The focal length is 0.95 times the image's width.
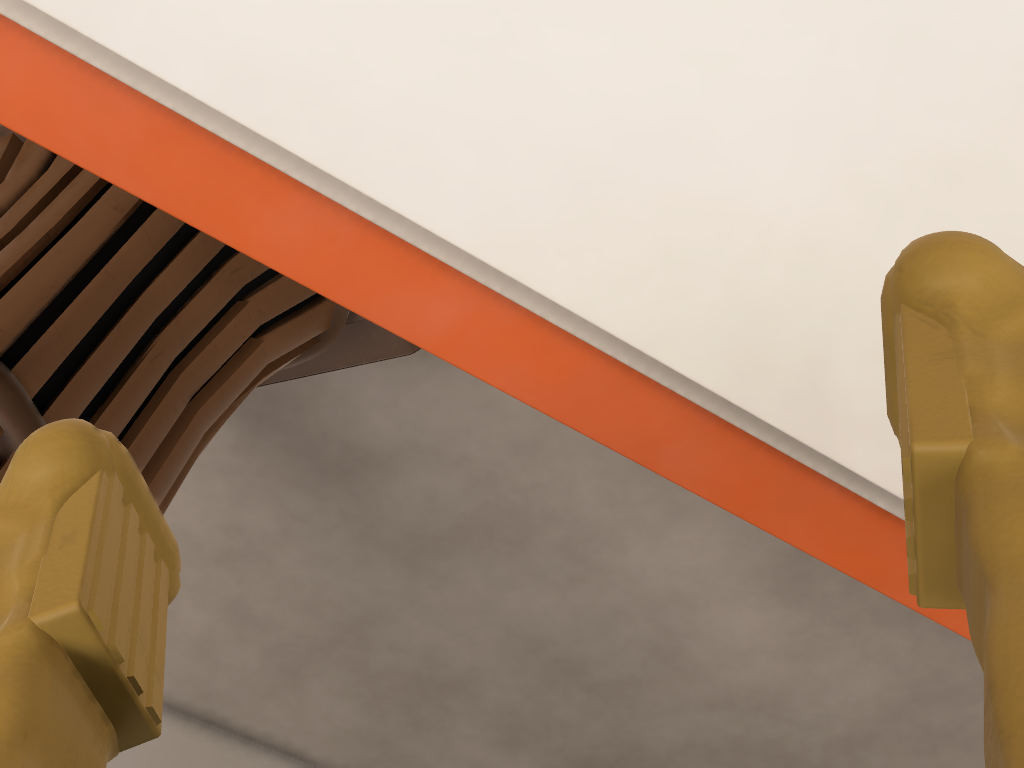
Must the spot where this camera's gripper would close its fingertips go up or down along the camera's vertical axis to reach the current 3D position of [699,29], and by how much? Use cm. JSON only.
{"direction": "up", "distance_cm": 12.8}

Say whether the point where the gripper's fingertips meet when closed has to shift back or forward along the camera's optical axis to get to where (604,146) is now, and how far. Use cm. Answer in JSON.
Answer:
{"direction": "forward", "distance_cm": 23.0}

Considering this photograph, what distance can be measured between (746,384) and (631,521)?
1140 mm

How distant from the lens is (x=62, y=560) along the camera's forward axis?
111 millimetres

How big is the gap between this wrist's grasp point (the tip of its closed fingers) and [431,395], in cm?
129.3

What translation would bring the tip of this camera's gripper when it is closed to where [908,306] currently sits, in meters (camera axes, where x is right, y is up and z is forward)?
(0.047, 0.013, -0.022)

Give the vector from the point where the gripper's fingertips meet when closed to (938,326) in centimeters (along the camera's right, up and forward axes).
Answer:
(4.9, 1.1, -2.7)

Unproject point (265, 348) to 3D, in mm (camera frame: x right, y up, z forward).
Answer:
(-253, 36, 1007)

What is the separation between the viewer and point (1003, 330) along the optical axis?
4.17 inches

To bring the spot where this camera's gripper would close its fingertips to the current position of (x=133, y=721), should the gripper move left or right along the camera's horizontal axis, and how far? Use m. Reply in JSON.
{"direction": "left", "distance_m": 0.042}

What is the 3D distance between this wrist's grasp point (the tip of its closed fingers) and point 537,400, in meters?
0.358

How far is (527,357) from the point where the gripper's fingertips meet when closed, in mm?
346

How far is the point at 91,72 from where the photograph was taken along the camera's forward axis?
0.415 metres

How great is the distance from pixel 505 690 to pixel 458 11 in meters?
1.545

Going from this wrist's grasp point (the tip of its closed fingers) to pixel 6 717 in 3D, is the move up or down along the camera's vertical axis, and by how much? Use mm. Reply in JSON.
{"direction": "down", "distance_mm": 27}

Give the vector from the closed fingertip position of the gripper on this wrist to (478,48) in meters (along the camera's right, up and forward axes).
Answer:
(-0.011, 0.123, 0.213)

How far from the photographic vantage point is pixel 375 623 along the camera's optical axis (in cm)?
165.8

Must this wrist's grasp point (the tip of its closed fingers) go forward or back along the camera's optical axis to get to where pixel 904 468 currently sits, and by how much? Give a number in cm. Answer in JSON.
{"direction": "back", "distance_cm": 4.1}

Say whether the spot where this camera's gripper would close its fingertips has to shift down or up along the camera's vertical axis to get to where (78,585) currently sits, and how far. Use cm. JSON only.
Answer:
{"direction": "down", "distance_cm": 1.7}

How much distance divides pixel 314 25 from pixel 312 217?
11.5 cm
